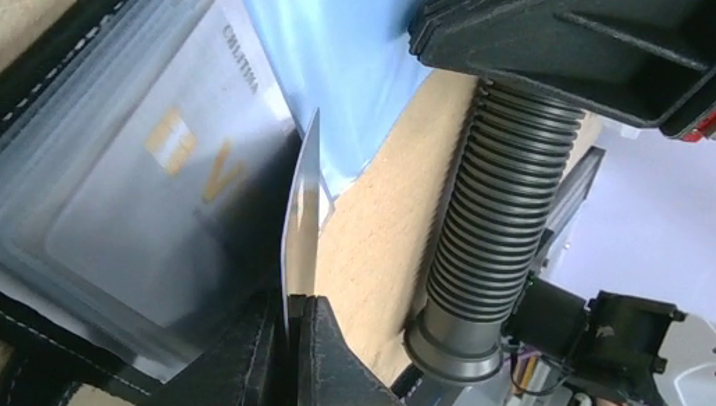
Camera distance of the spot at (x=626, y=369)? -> 50.2 cm
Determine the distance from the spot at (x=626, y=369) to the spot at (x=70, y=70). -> 51.4 cm
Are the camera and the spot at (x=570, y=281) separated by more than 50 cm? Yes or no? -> yes
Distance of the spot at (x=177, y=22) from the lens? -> 9.7 cm
